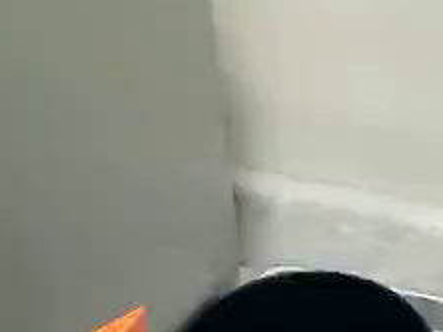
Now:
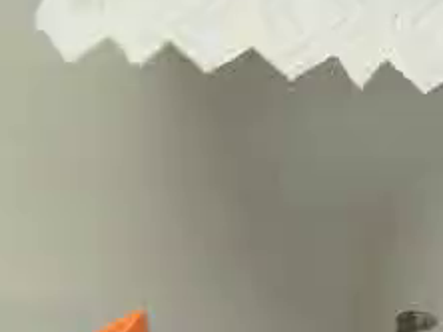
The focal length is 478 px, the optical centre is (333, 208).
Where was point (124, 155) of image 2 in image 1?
out of view
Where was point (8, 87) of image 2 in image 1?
out of view
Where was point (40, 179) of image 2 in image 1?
out of view
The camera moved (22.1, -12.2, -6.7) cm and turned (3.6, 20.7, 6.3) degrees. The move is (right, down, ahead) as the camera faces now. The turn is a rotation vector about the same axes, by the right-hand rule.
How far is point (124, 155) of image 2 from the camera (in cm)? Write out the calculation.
In image 1: out of view, so can't triangulate
Depth ≈ 38.2 cm
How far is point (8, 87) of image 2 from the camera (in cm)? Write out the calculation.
In image 1: out of view, so can't triangulate
Depth ≈ 36.3 cm
